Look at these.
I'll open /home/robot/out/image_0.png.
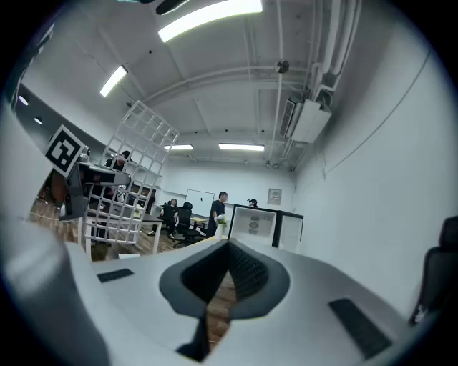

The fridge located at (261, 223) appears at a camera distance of 3.6ft.
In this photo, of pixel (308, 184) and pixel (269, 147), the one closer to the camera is pixel (308, 184).
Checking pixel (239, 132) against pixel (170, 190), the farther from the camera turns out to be pixel (170, 190).
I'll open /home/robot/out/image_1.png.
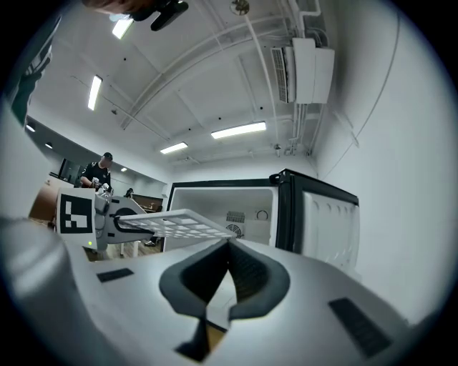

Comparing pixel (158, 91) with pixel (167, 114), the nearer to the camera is pixel (158, 91).
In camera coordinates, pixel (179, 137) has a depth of 11.0ft.
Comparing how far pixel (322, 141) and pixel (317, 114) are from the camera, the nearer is pixel (317, 114).
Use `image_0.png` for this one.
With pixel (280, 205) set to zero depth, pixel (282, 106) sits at -5.0ft.
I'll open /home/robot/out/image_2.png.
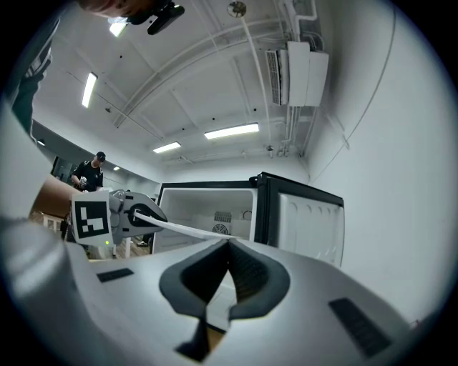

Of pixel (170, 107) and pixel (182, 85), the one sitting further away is pixel (170, 107).
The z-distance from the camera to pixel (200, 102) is 7.1ft.
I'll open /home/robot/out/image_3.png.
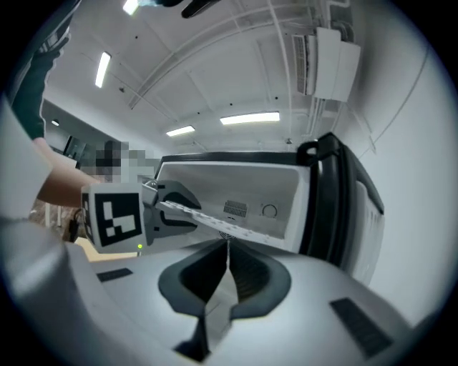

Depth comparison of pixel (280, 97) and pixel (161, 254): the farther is pixel (280, 97).
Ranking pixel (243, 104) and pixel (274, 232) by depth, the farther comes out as pixel (243, 104).
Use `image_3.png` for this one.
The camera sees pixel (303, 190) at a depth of 0.4ft.
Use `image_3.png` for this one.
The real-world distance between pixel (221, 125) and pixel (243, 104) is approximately 3.0ft.
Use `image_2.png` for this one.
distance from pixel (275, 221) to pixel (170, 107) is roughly 10.9ft
